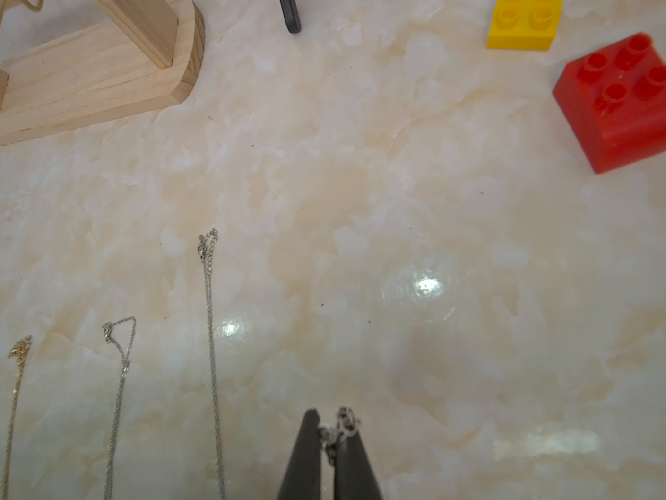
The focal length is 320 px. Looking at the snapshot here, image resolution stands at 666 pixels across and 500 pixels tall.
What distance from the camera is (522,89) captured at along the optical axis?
0.576 feet

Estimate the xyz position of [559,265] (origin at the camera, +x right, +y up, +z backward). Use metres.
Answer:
(0.108, -0.007, -0.153)

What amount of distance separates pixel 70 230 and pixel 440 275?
28.8 centimetres

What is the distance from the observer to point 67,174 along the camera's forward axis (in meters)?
0.271

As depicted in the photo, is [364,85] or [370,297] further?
[364,85]

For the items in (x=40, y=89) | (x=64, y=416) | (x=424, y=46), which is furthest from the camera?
(x=40, y=89)

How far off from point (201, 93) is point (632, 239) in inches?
11.00

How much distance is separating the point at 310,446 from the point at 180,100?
0.835 feet

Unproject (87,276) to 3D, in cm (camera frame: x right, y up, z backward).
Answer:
(-19.0, -1.9, -24.0)

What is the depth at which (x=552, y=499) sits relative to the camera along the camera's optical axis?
0.136 metres

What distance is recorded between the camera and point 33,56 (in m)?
0.303

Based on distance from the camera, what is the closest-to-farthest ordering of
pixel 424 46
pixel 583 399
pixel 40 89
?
pixel 583 399 < pixel 424 46 < pixel 40 89

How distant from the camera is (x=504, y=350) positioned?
152 millimetres

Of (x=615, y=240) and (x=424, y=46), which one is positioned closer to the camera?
(x=615, y=240)

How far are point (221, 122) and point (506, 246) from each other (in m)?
0.204

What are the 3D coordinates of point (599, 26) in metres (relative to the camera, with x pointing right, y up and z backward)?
(0.141, 0.110, -0.171)

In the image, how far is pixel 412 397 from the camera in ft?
0.523

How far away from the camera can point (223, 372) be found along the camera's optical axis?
191 mm

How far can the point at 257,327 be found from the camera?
191 millimetres

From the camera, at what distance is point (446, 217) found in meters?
0.173

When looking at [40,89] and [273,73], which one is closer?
[273,73]

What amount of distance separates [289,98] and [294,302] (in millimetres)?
131

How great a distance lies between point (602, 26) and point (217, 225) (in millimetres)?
245
